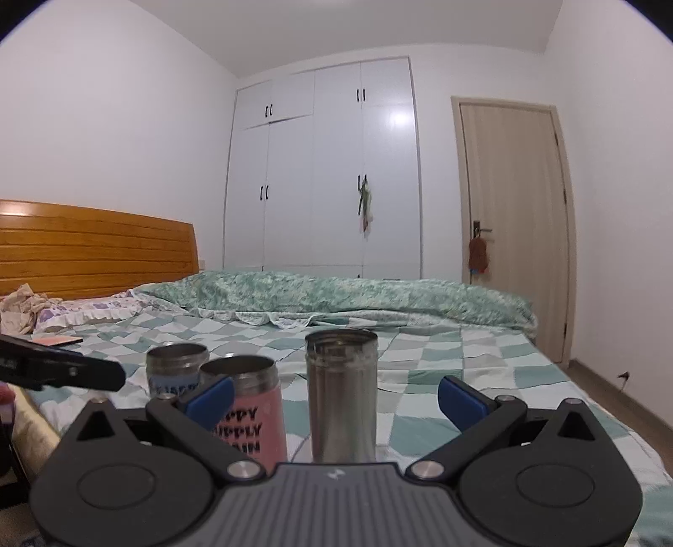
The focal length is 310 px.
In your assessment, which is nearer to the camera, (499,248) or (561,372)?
(561,372)

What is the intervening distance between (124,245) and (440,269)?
2.147m

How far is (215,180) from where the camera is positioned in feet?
8.262

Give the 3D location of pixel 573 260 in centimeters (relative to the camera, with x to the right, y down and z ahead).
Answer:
(176.1, -32.8, 185.4)

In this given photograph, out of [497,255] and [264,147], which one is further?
[264,147]

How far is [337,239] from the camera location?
7.807 feet

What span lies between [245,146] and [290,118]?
49.9 cm

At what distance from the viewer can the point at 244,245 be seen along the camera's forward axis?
2.640 m

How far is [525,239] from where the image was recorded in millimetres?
1966

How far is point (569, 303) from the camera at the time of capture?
1.893 meters

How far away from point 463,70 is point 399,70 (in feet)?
1.800

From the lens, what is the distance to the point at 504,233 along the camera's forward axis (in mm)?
2013

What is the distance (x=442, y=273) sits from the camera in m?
2.176

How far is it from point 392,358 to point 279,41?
288.5 cm

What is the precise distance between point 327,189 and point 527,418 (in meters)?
2.477

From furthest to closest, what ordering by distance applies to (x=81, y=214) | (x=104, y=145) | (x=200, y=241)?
(x=200, y=241) > (x=104, y=145) > (x=81, y=214)

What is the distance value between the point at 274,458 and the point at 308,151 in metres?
2.556

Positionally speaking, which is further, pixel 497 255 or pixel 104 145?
pixel 497 255

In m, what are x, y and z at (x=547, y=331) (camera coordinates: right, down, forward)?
(1.563, 0.208, 1.964)

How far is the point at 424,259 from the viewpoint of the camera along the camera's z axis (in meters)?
2.206

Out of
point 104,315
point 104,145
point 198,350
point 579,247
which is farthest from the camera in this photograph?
point 579,247

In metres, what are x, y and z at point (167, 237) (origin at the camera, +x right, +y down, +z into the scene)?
(-1.226, -0.473, 1.958)

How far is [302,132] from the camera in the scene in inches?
94.00
